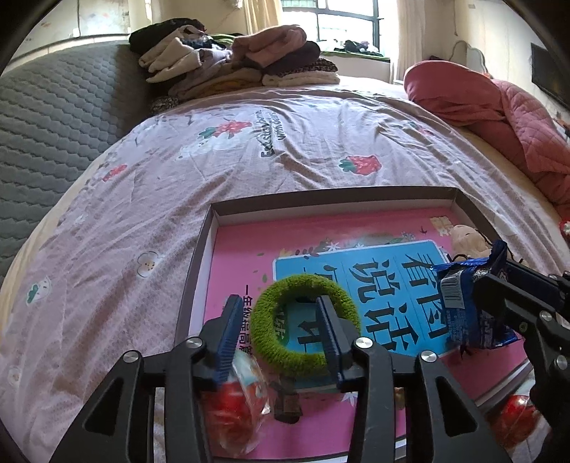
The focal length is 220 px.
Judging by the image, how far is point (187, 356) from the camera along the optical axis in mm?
67

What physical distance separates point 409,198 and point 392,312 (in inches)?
5.53

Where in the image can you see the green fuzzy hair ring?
[305,326]

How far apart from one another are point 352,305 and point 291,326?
46mm

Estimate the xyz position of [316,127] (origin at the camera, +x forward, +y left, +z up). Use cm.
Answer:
(38.9, -6.9, 23.1)

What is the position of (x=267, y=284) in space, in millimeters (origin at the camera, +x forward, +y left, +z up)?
(178, 11, -33)

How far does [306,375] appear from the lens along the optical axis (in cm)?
11.5

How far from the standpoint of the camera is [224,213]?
0.721ft

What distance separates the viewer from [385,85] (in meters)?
0.878

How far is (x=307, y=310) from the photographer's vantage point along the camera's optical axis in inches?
6.26

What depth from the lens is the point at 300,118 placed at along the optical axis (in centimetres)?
42.7

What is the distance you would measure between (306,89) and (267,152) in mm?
532

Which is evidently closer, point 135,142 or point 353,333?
point 353,333

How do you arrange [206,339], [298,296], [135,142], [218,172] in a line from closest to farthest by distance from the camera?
1. [206,339]
2. [298,296]
3. [218,172]
4. [135,142]

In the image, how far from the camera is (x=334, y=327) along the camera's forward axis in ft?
0.293

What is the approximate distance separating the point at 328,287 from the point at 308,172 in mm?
186

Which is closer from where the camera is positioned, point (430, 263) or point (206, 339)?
point (206, 339)

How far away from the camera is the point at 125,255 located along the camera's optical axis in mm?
203

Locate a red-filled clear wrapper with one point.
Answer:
(235, 402)
